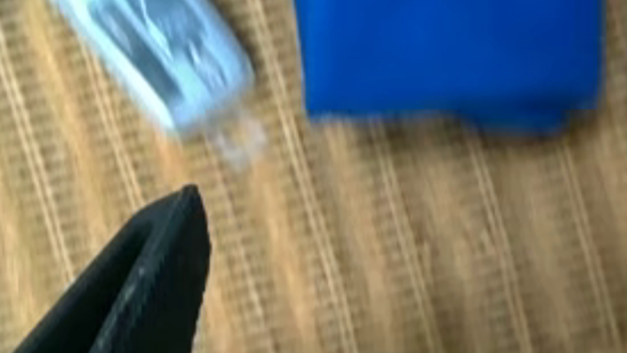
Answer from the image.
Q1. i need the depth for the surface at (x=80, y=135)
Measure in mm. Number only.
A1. 256

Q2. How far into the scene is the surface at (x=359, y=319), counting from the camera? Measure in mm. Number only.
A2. 245

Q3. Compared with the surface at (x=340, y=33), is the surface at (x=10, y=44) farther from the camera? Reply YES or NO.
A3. YES

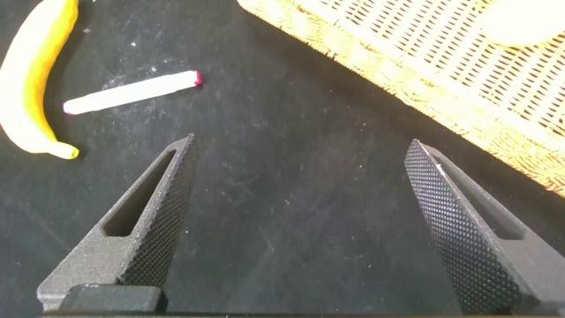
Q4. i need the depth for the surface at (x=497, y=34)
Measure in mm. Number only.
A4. 255

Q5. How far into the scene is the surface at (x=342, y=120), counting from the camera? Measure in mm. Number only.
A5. 275

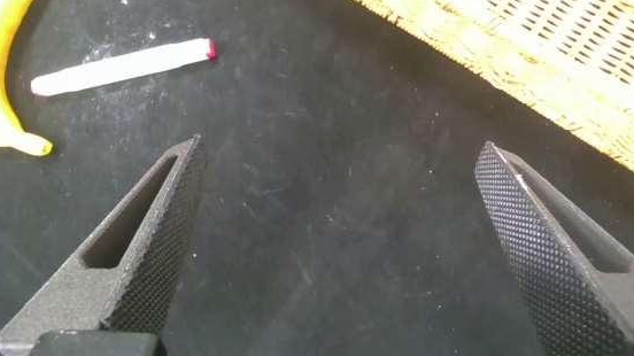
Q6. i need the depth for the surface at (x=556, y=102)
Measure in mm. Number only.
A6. 228

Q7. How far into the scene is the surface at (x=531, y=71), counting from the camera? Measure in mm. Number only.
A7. 211

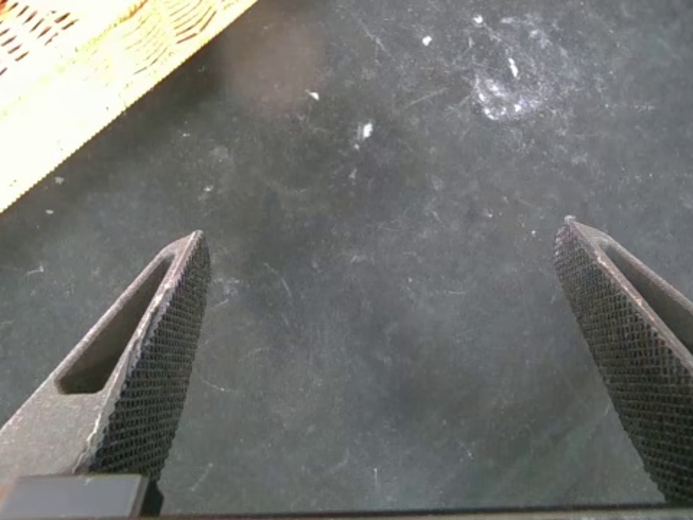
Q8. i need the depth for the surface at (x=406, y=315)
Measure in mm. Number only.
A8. 261

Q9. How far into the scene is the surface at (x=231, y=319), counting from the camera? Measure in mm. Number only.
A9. 251

